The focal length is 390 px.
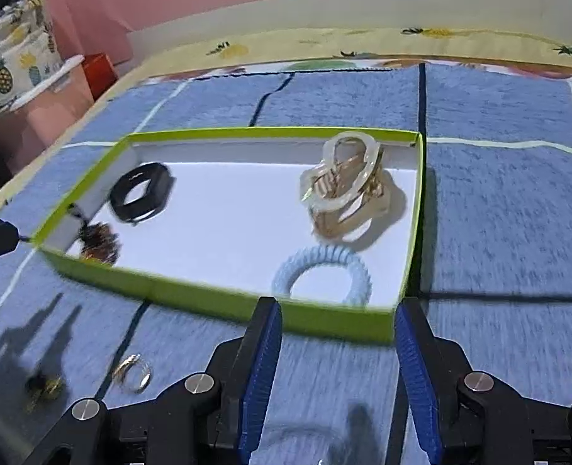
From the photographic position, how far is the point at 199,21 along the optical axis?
141.4cm

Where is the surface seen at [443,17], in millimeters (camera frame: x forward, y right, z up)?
(1106, 525, 742)

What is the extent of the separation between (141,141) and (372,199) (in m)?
0.239

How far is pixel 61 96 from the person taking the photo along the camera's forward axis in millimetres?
1246

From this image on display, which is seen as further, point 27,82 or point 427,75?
point 27,82

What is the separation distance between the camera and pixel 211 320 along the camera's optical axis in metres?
0.221

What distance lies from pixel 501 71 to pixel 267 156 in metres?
0.277

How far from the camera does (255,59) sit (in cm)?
125.8

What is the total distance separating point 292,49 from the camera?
1.246 m

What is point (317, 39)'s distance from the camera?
4.122ft

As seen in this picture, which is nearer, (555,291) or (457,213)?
(555,291)

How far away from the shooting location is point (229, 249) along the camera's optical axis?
25.9 cm

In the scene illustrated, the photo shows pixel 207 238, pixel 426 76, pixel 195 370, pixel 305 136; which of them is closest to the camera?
pixel 195 370

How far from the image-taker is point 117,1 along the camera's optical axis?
4.706 feet

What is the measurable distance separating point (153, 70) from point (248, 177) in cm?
134.5

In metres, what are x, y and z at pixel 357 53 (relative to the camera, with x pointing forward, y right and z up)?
(1.122, 0.215, 0.569)

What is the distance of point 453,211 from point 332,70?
26.9 cm

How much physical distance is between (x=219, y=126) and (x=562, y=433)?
37.5 cm

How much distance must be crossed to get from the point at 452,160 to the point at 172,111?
0.328 metres

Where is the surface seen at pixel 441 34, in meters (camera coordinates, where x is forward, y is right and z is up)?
(1.128, 0.519, 0.683)

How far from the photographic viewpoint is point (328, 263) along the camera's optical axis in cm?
22.9

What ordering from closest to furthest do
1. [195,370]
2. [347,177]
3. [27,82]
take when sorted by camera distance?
[195,370] → [347,177] → [27,82]
